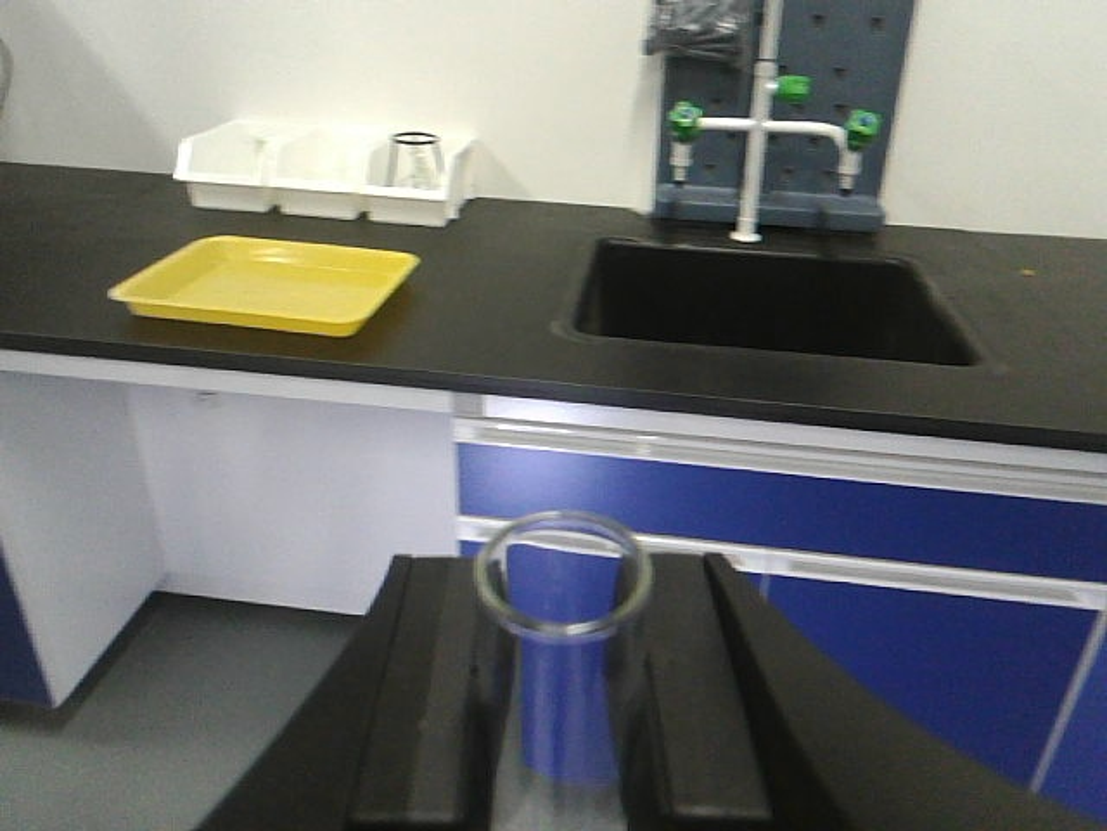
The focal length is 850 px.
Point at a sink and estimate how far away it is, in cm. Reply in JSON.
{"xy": [770, 303], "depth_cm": 144.9}
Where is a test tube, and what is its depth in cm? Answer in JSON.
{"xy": [563, 736], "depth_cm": 9.5}
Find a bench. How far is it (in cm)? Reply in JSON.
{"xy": [504, 338], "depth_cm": 106.9}
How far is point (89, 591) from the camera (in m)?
1.454
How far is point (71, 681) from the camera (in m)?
1.428
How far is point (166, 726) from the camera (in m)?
1.430
